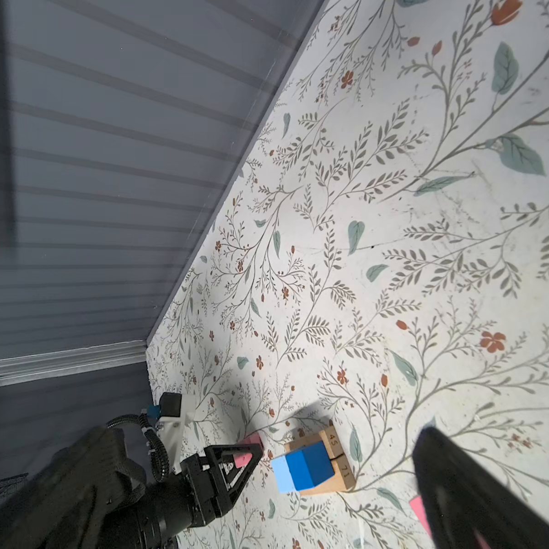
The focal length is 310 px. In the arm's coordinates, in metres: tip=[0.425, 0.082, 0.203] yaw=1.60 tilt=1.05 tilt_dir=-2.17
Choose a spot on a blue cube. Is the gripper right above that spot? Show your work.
Blue cube: at (309, 465)
Going straight down, the gripper lands at: (493, 359)
Gap right in the picture: about -0.139 m
Gap up in the picture: about -0.110 m
Picture right, in the arm's axes = (cos(yaw), sin(yaw)) = (cos(1.60), sin(1.60)) = (-0.029, 1.000)
Picture up, in the arm's axes = (-sin(yaw), cos(yaw)) = (-1.000, -0.029)
Move = gap right * picture right + gap up * picture up = -0.139 * (-0.029, 1.000) + (-0.110) * (-1.000, -0.029) = (0.114, -0.136) m
Target = tip + move = (0.425, 0.082) + (0.114, -0.136) = (0.539, -0.054) m
Distance to move = sqrt(0.114^2 + (-0.136)^2) = 0.177 m
Lined up (within 0.02 m)? 0.177 >= 0.02, so no
